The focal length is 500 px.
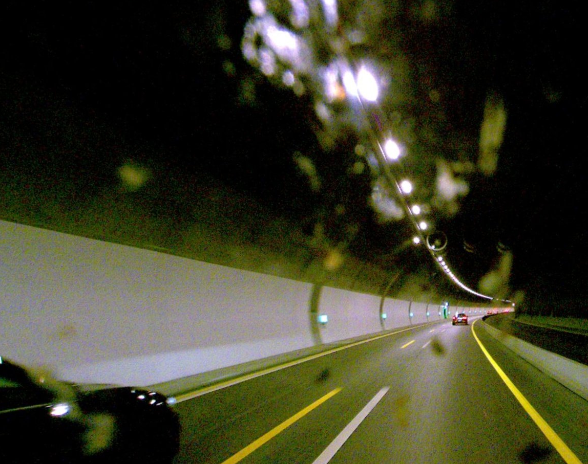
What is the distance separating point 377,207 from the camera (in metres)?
24.3

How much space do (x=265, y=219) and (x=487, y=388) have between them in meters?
9.88

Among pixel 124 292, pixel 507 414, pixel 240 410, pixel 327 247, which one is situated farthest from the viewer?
pixel 327 247

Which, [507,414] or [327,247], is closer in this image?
[507,414]

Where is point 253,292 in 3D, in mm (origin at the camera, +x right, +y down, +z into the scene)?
(-1306, 2120, 18412)

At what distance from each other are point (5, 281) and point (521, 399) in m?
8.45

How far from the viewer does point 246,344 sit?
17360 millimetres

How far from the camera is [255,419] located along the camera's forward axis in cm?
740

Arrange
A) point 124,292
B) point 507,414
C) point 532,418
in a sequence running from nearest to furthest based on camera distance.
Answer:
point 532,418
point 507,414
point 124,292

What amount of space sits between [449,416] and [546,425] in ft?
4.74

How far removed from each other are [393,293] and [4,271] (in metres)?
41.6

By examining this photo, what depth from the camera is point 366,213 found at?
79.2ft

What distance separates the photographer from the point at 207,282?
15389mm

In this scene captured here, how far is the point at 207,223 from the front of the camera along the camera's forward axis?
14.3 meters

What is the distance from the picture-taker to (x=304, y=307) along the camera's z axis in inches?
944

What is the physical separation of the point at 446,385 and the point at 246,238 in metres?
8.86

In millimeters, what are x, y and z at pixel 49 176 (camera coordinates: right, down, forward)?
(-3656, -782, 9610)

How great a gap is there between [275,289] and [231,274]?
159 inches

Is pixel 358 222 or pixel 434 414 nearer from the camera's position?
pixel 434 414

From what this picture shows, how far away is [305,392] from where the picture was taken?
969cm

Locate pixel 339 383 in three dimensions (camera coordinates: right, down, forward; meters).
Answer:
(0.94, 3.19, 10.56)

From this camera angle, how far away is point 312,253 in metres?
22.7

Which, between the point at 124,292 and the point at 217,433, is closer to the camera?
the point at 217,433
